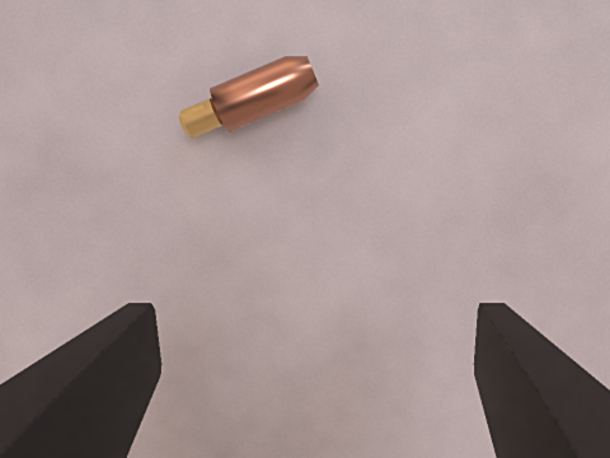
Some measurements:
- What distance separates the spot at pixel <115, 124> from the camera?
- 226 millimetres
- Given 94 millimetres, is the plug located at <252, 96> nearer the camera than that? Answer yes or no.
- No
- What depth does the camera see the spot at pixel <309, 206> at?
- 231 millimetres
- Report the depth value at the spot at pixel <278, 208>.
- 231 millimetres
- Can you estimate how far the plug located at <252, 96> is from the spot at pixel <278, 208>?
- 45 millimetres
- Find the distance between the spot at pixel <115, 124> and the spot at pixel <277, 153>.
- 59 millimetres
